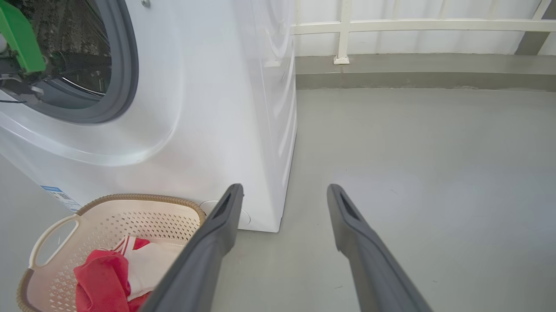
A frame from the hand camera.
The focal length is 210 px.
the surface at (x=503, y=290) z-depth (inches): 13
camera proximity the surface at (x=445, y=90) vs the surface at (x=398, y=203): surface at (x=398, y=203)
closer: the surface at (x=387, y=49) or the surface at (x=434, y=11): surface at (x=434, y=11)
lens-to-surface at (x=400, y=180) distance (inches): 20
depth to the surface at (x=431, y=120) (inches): 26
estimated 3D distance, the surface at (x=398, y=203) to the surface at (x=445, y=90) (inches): 23
